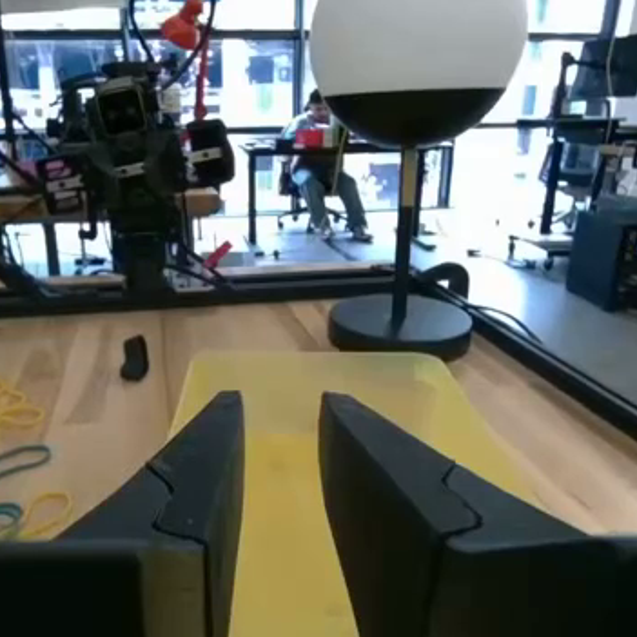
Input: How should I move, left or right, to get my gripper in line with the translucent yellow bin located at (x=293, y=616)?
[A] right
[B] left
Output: A
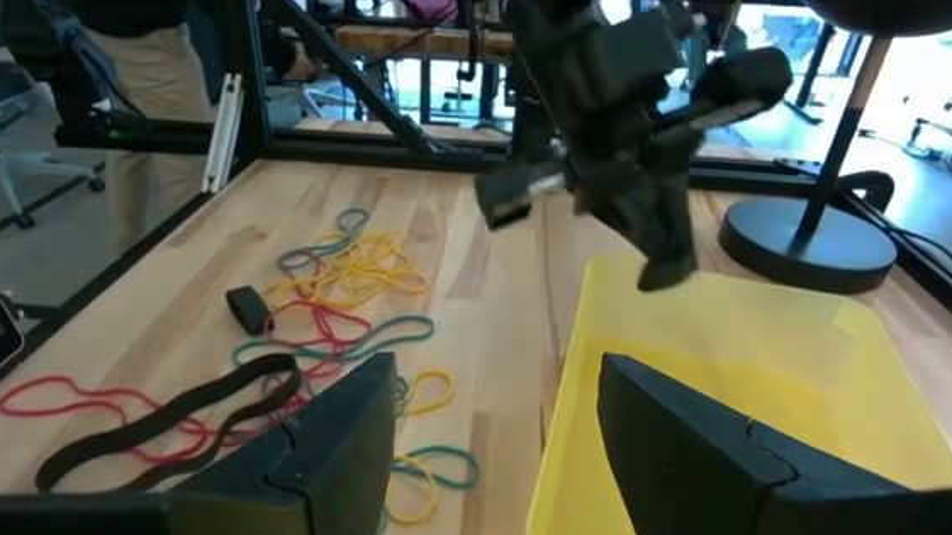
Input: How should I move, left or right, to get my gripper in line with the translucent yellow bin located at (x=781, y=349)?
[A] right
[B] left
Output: A
